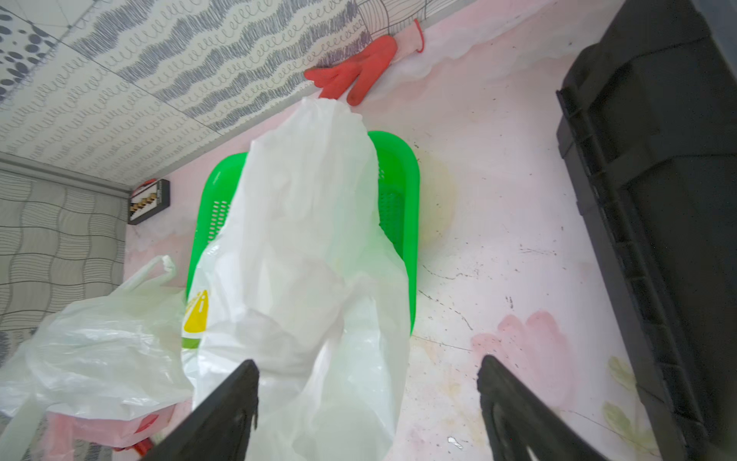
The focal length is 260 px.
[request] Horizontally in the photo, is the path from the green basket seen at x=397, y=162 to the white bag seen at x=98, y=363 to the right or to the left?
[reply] Left
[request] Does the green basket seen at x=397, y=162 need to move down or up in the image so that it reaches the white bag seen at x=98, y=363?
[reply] Down
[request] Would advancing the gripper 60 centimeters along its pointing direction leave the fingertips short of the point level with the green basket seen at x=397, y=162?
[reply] No
